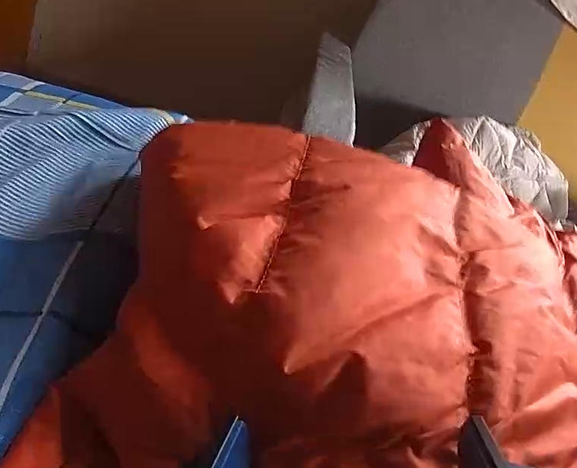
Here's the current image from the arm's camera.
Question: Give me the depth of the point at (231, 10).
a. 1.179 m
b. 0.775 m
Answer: a

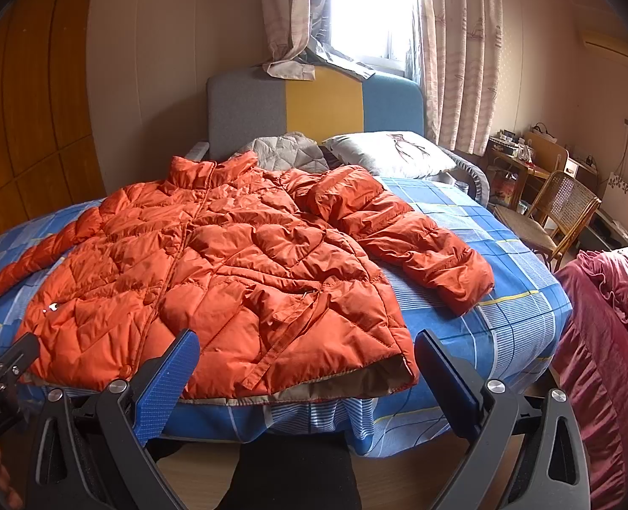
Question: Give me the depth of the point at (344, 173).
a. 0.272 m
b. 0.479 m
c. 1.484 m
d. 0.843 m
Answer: b

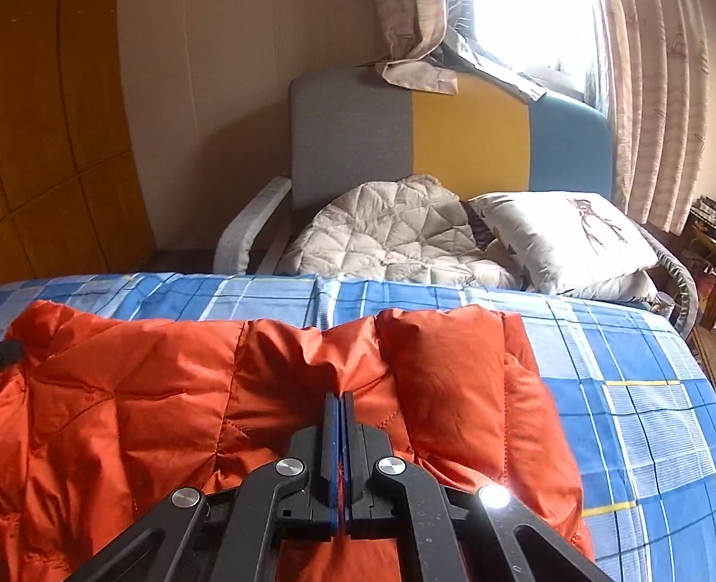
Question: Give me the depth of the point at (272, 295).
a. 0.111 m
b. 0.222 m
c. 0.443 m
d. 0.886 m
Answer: c

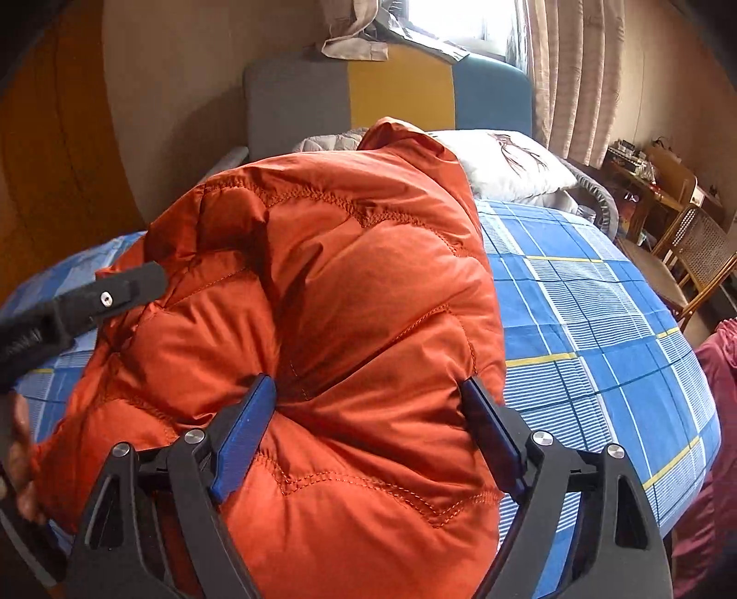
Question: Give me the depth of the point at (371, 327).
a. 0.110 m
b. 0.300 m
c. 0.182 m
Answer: a

